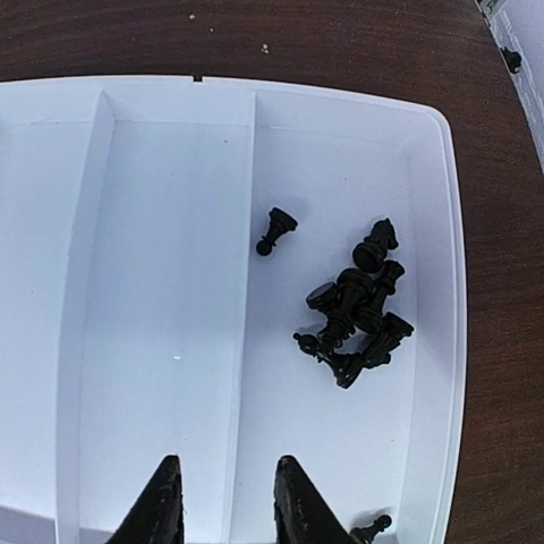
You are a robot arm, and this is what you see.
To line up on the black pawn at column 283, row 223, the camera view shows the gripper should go up.
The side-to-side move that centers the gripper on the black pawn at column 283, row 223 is 2.8 cm right.
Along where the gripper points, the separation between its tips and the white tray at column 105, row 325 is 9.9 cm.
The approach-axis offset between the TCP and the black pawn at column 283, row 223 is 12.1 cm.
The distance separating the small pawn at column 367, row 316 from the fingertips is 11.4 cm.
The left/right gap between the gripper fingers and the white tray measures 6.2 cm left.
